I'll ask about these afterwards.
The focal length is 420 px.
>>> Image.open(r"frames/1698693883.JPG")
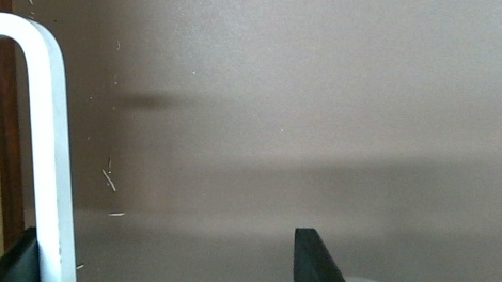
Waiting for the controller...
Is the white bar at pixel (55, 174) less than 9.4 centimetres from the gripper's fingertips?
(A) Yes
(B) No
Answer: (A)
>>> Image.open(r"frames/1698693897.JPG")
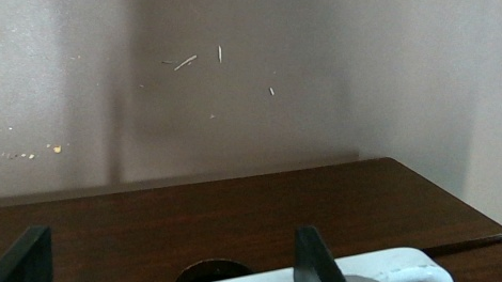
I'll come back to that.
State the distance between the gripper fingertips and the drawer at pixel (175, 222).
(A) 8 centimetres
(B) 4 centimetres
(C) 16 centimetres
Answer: (A)
